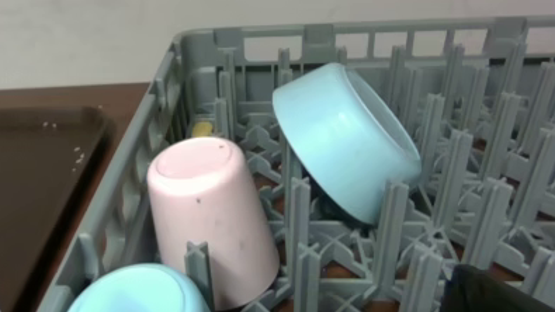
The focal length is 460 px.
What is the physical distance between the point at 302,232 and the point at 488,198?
4.02 inches

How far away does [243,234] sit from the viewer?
0.259 meters

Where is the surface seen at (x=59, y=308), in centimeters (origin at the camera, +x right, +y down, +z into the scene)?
(-8.8, 6.2, 17.5)

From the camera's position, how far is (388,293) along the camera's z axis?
0.298 m

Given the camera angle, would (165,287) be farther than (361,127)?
No

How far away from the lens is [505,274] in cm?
31.8

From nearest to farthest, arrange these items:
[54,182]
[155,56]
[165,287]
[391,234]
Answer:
[165,287], [391,234], [54,182], [155,56]

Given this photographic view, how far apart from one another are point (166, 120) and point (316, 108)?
0.474 ft

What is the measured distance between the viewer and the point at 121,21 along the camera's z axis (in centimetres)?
55.8

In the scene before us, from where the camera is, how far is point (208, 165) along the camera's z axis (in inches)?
9.82

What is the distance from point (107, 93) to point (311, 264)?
17.60 inches

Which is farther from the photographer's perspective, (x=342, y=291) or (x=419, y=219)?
(x=419, y=219)

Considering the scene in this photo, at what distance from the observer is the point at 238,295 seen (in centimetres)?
26.9

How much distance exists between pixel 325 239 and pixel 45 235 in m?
0.215

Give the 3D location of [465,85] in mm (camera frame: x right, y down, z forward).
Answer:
(194, -75, 506)

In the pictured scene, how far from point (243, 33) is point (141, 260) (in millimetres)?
281

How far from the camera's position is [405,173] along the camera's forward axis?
29.7cm

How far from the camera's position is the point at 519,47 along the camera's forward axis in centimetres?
49.4

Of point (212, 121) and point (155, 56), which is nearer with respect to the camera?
point (212, 121)

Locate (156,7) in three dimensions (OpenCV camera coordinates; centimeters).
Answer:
(-15.2, -18.7, 55.3)

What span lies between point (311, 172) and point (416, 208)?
131 millimetres

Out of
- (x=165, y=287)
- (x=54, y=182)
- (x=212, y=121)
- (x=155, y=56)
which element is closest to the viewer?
(x=165, y=287)

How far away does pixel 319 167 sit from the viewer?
284 mm
